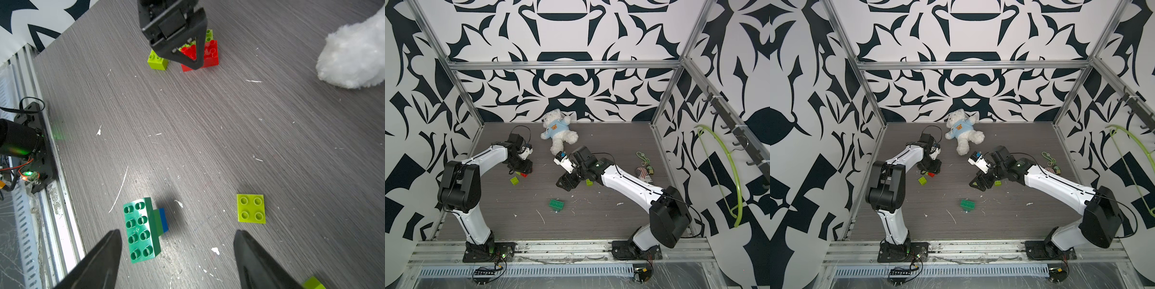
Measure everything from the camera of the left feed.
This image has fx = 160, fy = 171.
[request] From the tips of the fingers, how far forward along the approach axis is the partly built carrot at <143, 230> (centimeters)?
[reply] 7
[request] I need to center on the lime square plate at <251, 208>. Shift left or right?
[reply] right
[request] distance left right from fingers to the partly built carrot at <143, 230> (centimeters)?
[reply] 5 to the left
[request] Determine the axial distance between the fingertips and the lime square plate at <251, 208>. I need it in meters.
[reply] 0.09
